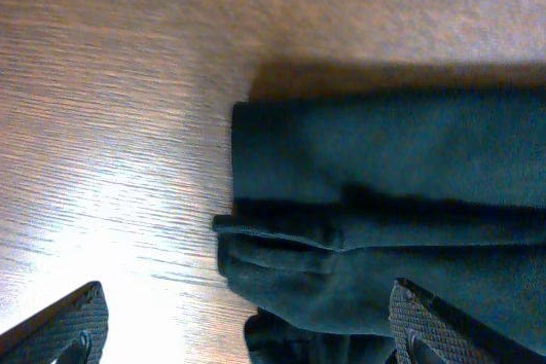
shift to point the jaws at the black fabric at (412, 185): right: 6 cm, up: 2 cm
jaw tips to the black fabric at (412, 185) forward along the gripper's axis: 4 cm
